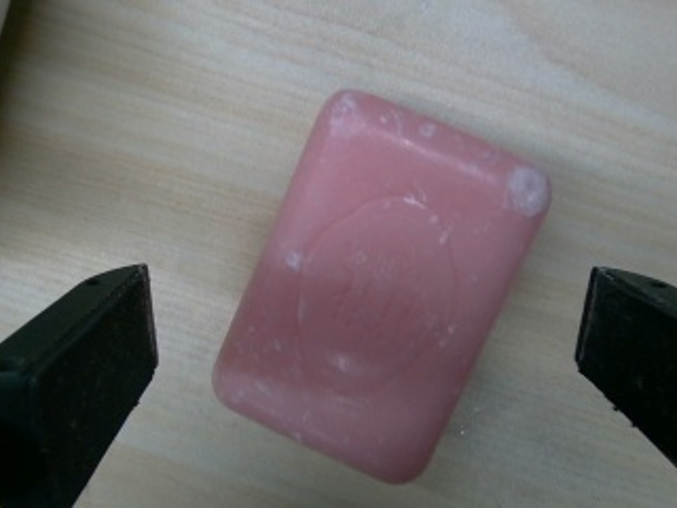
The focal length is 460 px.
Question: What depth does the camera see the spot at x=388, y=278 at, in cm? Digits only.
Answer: 9.6

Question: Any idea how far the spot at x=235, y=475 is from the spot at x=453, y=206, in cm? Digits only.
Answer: 10.0

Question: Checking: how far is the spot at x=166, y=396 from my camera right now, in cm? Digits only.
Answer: 13.3

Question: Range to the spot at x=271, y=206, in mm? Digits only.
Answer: 128

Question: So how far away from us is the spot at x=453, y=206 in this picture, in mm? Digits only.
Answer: 95

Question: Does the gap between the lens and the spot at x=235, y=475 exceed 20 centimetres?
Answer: Nope

